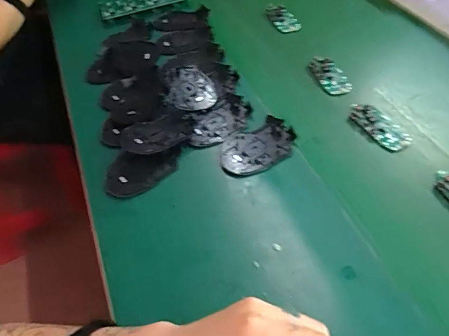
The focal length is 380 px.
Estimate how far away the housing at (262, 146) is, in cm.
54.4
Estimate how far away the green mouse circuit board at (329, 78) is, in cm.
65.5
